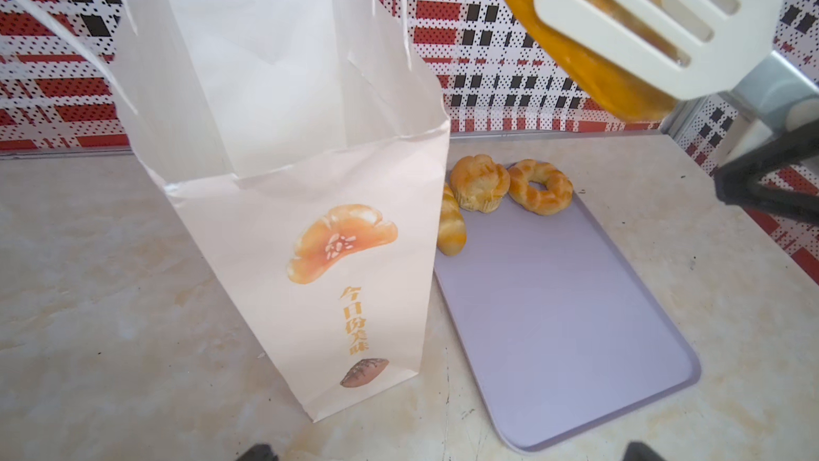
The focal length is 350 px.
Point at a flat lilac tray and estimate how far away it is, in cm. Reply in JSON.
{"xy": [552, 323], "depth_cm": 42.3}
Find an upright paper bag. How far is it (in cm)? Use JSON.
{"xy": [286, 213], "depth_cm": 14.7}
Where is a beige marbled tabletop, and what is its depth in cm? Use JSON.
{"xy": [74, 307], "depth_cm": 35.2}
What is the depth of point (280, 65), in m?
0.294
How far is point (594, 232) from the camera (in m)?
0.526
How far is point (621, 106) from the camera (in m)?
0.170
